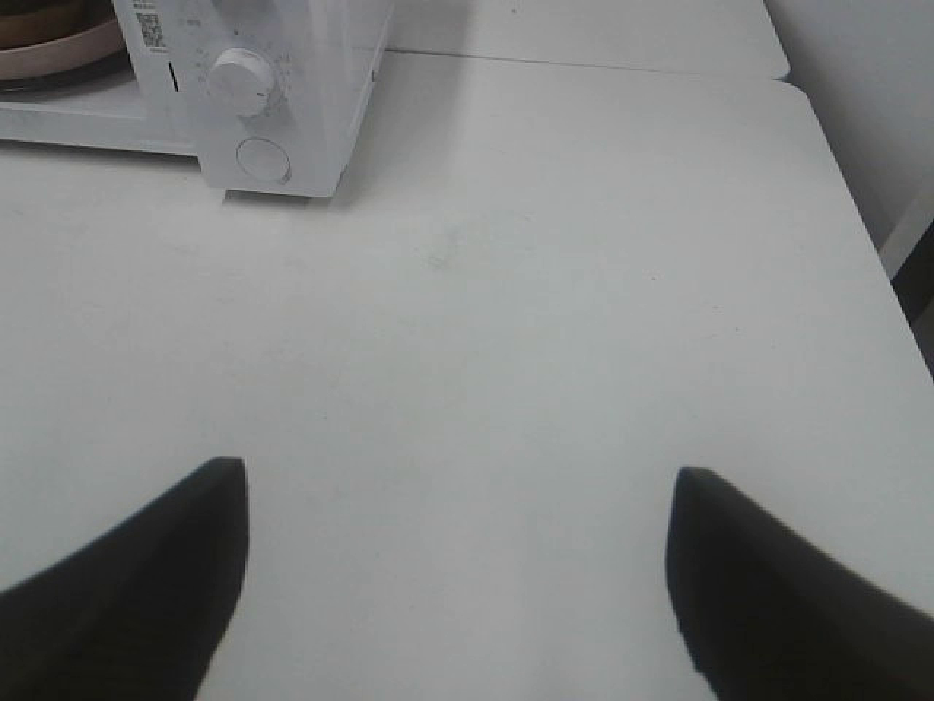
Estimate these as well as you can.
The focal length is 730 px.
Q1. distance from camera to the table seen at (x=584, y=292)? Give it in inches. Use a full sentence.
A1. The camera sees the table seen at (x=584, y=292) at a depth of 19.1 in.

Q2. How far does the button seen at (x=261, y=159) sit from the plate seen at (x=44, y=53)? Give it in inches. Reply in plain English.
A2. Straight-line distance, the plate seen at (x=44, y=53) to the button seen at (x=261, y=159): 6.8 in.

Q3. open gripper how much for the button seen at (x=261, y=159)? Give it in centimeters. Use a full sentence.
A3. The button seen at (x=261, y=159) measures 3.7 cm across.

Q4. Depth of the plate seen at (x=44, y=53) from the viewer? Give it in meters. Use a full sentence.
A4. The distance between the lens and the plate seen at (x=44, y=53) is 0.514 m.

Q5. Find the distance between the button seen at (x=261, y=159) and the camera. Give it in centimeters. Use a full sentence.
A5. Relative to the camera, the button seen at (x=261, y=159) sits at a depth of 50.1 cm.

